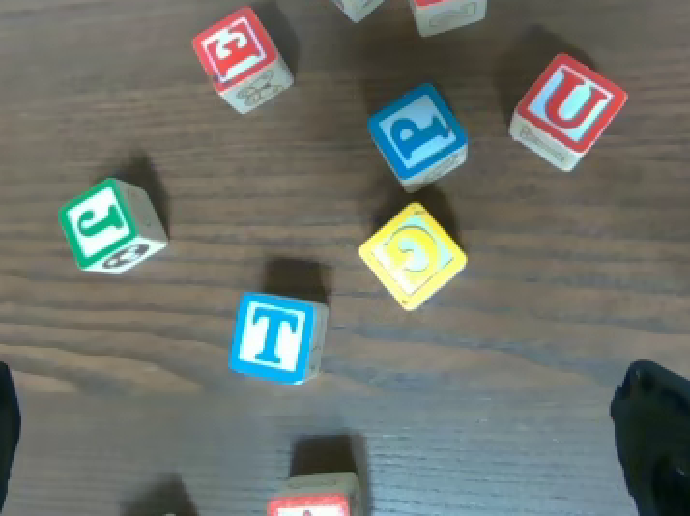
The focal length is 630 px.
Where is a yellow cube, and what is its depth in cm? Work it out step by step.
Pixel: (414, 256)
Edge pixels: (385, 224), (439, 287)
Span in the image = √((439 - 385)² + (287 - 224)²) = 83 px
Real span ≈ 3.0 cm
Distance from the camera = focal length · real span / span in the image = 630 · 3.0 / 83 = 22.8 cm
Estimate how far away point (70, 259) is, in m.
0.297
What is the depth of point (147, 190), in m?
0.295
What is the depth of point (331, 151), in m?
0.280
